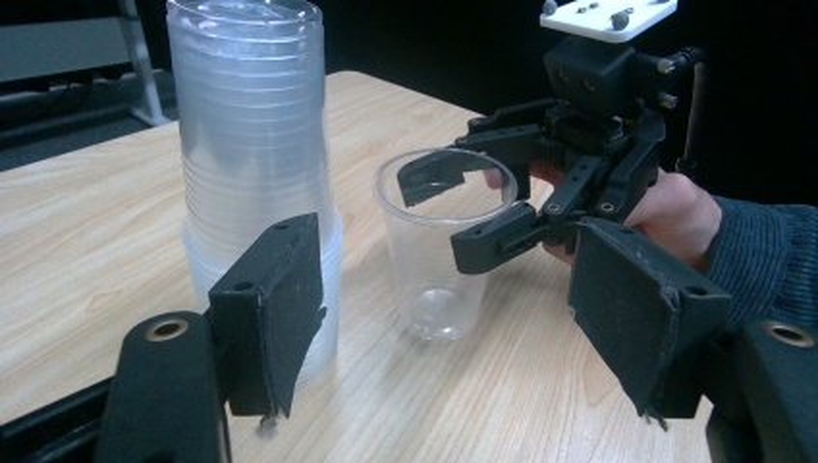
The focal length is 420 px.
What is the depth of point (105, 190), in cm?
34.7
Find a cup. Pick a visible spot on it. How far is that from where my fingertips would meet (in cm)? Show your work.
Where the fingertips would meet: at (444, 259), depth ≈ 11.4 cm
Cup: at (444, 188), depth ≈ 24.0 cm
Forward = object depth − fingertip depth = 24.0 − 11.4 = 12.6 cm
Right of the fingertips ≈ 1.1 cm
Down from the fingertips ≈ -3.3 cm
Straight-line distance = √(forward² + right² + down²) = √(12.6² + 1.1² + (-3.3)²) = 13.1 cm
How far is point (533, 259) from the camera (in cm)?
35.1
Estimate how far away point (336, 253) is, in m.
0.200
